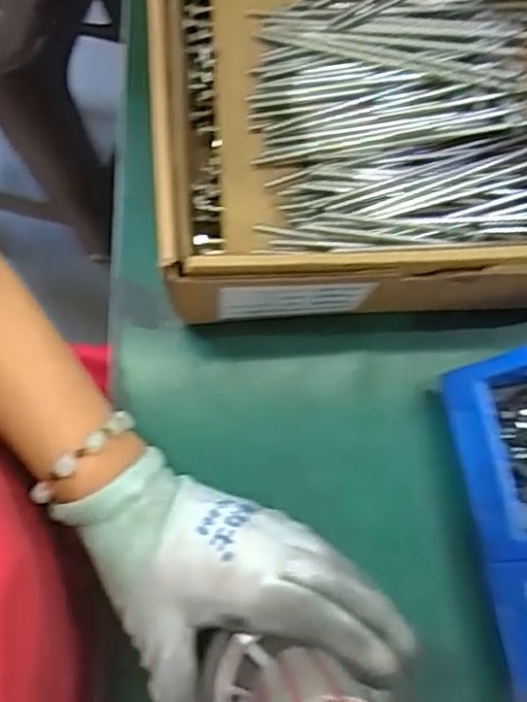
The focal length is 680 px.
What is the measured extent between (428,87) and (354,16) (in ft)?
0.221

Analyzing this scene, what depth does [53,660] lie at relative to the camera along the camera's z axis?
32.0 cm

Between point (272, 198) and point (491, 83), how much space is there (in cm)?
15.3

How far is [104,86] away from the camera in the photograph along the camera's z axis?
123.4 centimetres

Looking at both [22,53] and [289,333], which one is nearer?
[289,333]

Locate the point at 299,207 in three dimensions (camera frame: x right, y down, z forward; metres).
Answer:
(0.021, -0.084, 0.391)

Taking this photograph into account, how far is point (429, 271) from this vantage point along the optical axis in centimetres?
34.9

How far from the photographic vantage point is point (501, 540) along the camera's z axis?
370mm

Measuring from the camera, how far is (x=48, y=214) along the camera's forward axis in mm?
1058

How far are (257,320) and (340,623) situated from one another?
0.188m

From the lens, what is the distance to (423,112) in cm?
40.9

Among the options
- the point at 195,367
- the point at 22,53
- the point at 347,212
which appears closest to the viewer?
the point at 347,212

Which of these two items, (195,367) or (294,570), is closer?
(294,570)

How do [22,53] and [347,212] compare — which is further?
[22,53]

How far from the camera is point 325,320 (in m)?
0.428

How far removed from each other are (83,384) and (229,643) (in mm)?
147

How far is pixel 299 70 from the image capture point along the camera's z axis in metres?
0.414

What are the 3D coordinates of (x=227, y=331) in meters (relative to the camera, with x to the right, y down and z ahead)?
(-0.022, -0.013, 0.426)

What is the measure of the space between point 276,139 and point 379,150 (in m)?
0.062

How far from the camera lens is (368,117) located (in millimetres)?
407

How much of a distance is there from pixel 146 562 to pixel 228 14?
33.0 centimetres

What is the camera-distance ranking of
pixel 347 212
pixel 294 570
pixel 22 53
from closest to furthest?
pixel 294 570 → pixel 347 212 → pixel 22 53

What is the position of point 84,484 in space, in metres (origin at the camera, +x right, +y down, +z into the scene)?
(-0.086, 0.064, 0.332)
